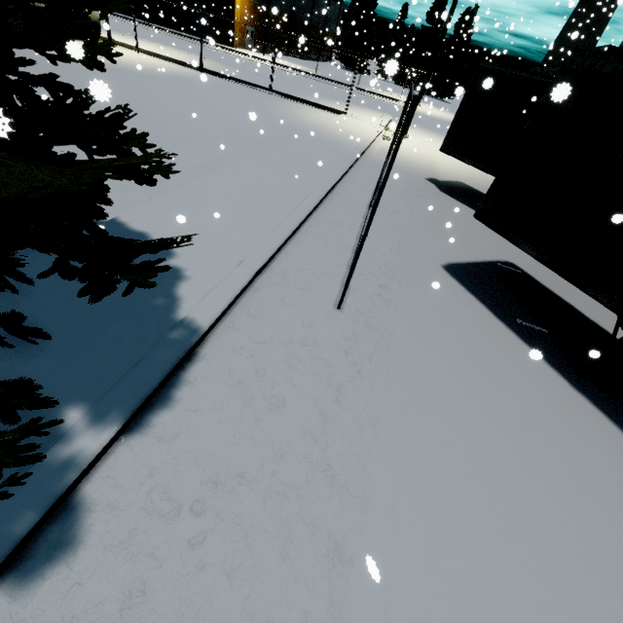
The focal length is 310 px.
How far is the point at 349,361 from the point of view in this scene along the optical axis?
14.7ft

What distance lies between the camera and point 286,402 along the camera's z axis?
3.76 metres

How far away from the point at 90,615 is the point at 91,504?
74 centimetres

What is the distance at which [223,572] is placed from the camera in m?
2.50

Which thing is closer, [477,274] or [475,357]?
[475,357]

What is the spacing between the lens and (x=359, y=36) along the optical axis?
64.1 meters

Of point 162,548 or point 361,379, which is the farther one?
point 361,379

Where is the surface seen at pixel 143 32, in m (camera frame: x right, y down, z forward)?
(-17.72, -29.43, 32.88)

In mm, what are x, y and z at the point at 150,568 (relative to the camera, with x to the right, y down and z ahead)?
(-1256, 1999, 2428)

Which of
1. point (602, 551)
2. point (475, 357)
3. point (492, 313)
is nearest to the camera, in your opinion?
point (602, 551)

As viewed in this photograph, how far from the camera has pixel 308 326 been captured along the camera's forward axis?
15.8 ft

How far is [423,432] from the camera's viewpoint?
4004 mm

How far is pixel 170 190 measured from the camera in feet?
23.8

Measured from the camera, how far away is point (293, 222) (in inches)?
275

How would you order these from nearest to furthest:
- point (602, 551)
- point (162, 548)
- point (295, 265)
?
point (162, 548), point (602, 551), point (295, 265)

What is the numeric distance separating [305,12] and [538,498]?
7732 cm

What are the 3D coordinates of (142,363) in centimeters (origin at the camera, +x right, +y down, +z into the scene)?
(-191, 59, 352)

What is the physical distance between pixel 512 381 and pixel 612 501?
1.79 metres

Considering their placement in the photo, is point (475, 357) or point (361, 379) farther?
point (475, 357)

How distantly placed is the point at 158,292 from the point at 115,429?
6.80ft

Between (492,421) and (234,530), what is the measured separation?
3.63 meters

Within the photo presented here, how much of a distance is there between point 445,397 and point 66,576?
4419 millimetres

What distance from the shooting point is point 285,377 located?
159 inches
